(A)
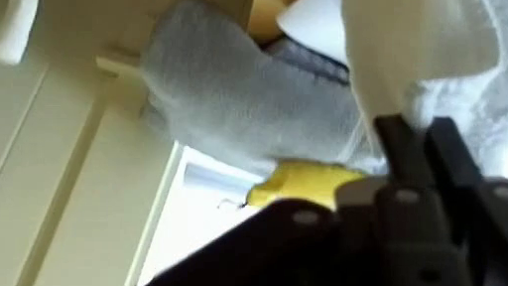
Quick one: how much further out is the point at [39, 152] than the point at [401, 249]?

96.7 cm.

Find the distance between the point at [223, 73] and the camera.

83.7 cm.

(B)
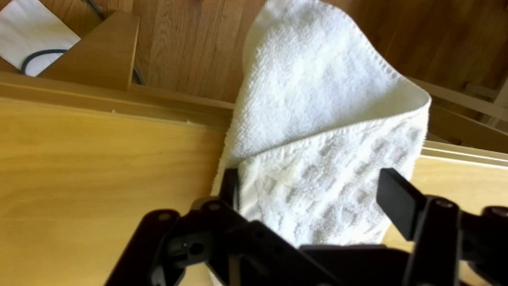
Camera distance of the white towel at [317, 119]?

17.4 cm.

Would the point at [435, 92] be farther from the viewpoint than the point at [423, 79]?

Nope.

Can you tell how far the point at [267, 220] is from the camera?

17.3 cm.

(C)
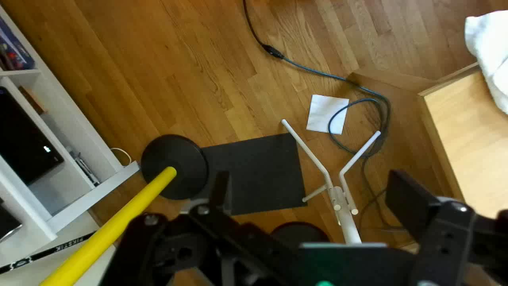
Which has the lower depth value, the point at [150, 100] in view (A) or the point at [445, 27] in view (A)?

The point at [445, 27] in view (A).

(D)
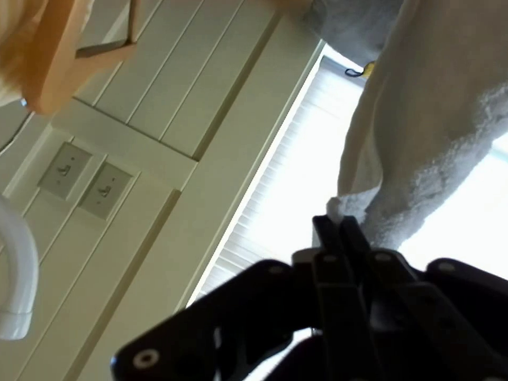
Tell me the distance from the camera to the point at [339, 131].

100.8 cm.

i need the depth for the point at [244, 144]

93.9 cm.

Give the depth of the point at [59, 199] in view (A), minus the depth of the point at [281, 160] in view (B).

88.3 cm.

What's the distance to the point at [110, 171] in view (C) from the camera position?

140.8 cm.

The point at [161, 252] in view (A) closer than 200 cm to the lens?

Yep.

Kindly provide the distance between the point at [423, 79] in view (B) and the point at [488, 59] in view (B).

33.3 cm.

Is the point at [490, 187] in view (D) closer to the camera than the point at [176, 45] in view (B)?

Nope.

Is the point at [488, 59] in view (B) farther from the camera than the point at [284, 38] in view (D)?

Yep.

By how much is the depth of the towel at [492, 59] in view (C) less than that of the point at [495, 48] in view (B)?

70.6 cm.

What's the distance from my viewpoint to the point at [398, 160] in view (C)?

140.8 cm.

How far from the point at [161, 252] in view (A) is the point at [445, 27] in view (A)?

95.2 cm.

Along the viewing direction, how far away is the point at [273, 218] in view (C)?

158.0 cm.

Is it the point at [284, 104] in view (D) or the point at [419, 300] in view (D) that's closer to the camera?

The point at [419, 300] in view (D).

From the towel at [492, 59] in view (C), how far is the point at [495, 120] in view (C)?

11.9 cm.

